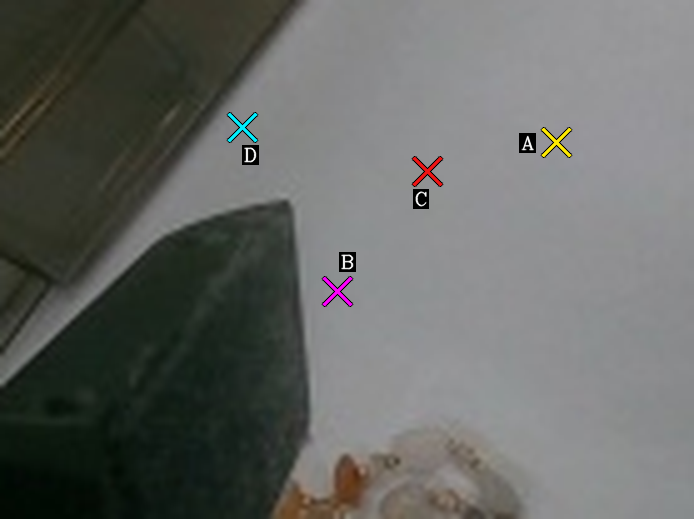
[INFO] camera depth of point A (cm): 21.3
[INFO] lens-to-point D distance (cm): 24.5
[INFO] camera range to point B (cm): 21.5
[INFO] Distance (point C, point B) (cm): 3.0
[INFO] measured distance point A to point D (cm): 7.1
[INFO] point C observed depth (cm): 22.1
